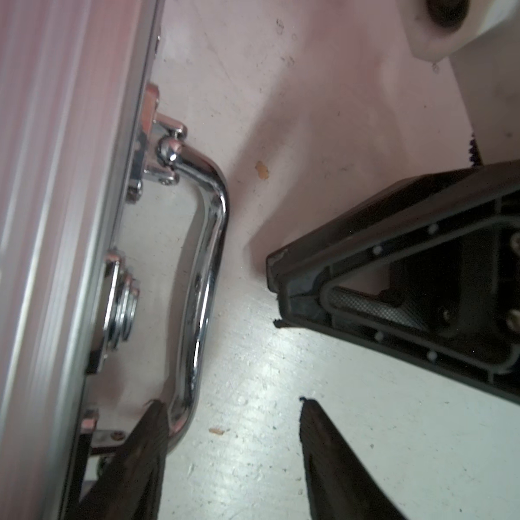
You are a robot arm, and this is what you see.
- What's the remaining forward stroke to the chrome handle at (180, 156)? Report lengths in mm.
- 56 mm
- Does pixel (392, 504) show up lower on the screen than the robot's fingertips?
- Yes
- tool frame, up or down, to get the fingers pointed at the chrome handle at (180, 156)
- Up
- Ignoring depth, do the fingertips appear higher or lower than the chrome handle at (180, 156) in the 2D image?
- Lower
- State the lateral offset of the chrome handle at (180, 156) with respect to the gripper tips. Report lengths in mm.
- Left by 19 mm
